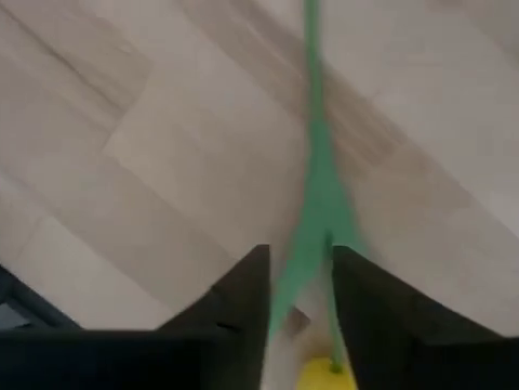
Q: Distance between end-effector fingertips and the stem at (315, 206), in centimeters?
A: About 5.4 centimetres.
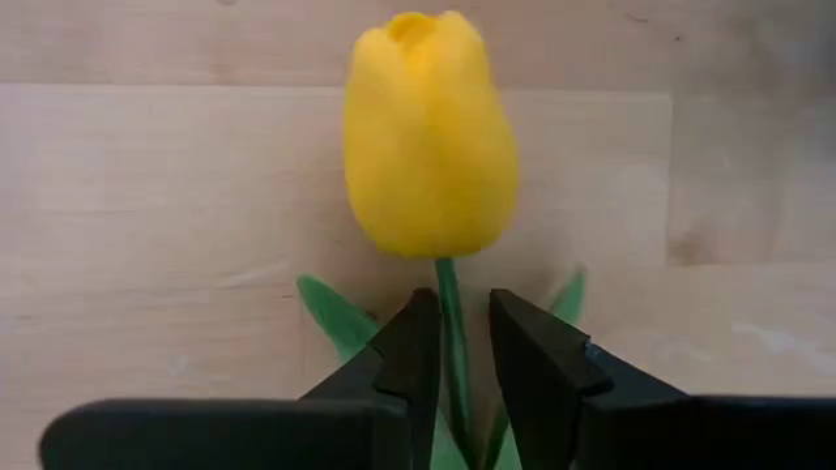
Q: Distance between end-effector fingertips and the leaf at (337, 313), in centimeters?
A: About 3.1 centimetres.
